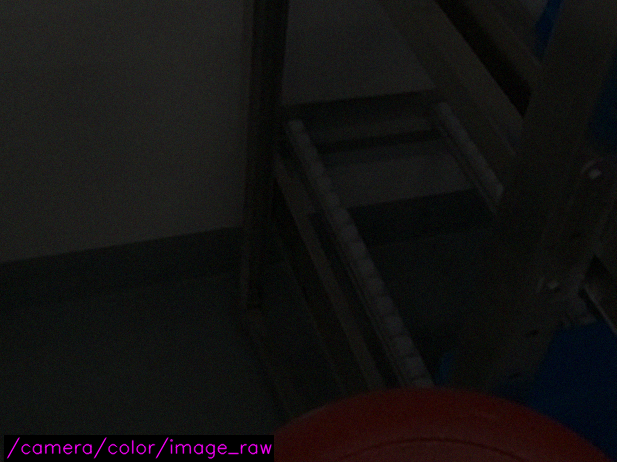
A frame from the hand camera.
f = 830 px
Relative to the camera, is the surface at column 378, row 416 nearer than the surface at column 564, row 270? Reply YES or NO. YES.
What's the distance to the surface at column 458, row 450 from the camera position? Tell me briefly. Roughly 7 cm from the viewpoint.
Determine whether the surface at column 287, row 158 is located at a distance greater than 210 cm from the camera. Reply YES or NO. NO.
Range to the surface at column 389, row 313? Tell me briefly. 114 cm, roughly.
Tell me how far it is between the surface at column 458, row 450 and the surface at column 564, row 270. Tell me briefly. Around 56 cm.
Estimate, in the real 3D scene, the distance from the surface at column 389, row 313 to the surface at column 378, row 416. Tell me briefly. roughly 108 cm
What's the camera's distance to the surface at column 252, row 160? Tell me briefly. Maybe 123 cm.
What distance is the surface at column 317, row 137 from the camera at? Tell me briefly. Around 141 cm.
